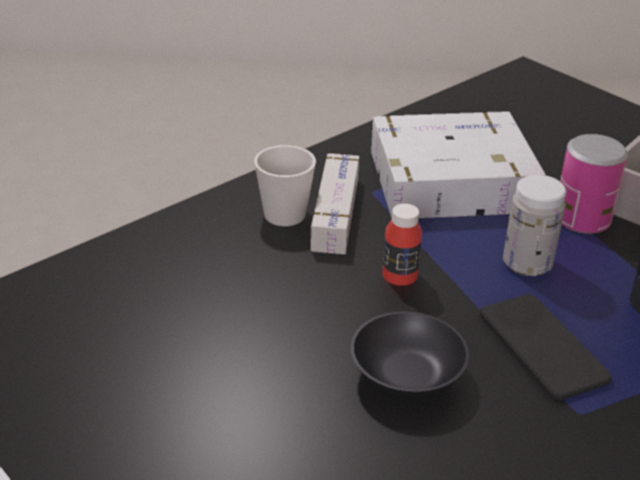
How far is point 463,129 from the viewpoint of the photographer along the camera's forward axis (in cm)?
133.9

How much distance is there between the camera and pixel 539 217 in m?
1.11

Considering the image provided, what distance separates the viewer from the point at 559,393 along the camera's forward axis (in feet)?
3.26

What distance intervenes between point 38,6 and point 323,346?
2861mm

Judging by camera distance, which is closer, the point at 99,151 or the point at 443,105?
the point at 443,105

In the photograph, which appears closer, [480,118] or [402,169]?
[402,169]

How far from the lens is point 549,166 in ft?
4.52

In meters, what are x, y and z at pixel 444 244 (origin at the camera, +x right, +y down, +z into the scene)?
(0.158, 0.006, 1.216)

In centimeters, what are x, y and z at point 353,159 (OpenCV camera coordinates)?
(4.6, -11.0, 130.6)

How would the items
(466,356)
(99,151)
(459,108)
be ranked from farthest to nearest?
(99,151) → (459,108) → (466,356)

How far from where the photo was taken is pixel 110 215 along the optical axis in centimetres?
275.2

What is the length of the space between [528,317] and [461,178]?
0.745ft

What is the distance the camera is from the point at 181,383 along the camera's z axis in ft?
3.29

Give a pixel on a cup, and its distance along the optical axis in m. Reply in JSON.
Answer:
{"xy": [284, 190], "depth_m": 1.200}

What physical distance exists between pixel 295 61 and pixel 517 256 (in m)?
2.56

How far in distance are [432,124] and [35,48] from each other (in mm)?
2659

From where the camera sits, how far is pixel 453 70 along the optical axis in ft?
11.72

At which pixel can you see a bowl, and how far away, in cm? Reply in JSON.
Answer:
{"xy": [409, 353], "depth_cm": 104.4}

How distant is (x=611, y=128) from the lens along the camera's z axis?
1.47 meters
